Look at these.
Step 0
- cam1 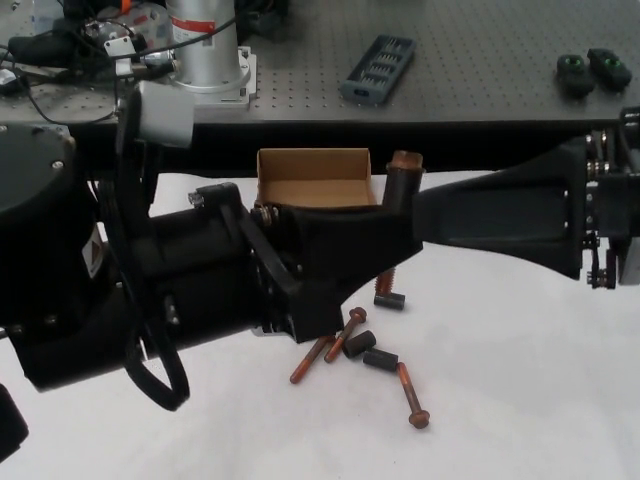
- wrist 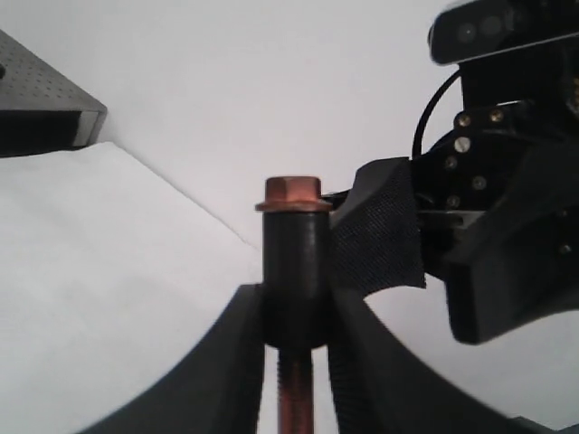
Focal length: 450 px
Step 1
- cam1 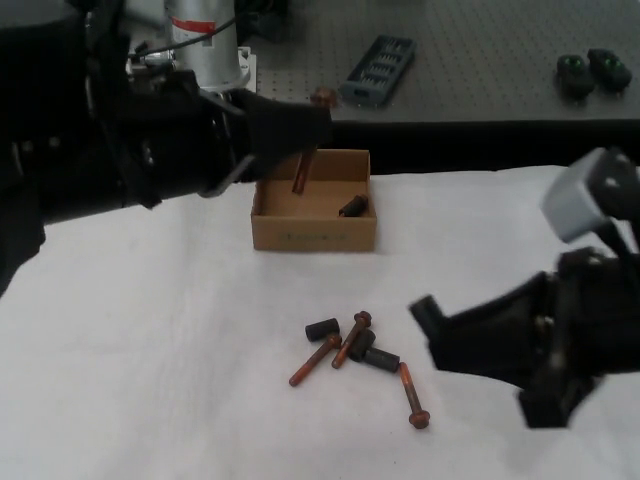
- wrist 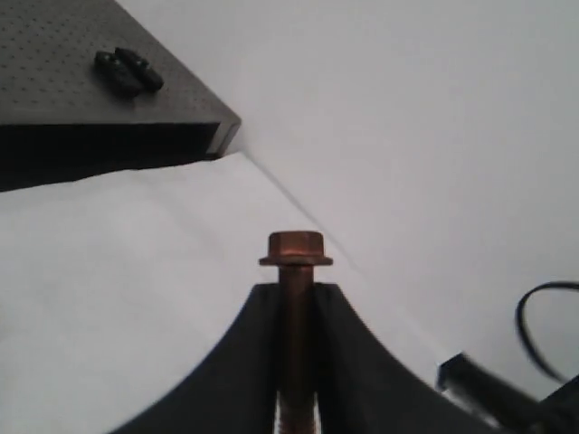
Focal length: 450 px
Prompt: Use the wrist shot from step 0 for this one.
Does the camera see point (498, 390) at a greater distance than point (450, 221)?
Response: Yep

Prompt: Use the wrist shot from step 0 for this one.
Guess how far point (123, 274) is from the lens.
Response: Around 55.3 cm

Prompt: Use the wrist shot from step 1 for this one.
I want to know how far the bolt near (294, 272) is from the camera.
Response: Around 11.0 cm

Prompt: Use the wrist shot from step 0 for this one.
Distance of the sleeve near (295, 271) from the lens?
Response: Around 11.0 cm

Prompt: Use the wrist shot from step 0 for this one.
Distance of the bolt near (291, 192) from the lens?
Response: Around 11.4 cm

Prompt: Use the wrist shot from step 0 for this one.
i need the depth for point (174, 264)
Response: Around 62.3 cm

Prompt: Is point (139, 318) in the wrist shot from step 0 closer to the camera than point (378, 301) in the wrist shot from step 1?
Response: Yep

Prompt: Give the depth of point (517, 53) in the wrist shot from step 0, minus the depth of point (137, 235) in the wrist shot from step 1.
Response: -30.3 cm

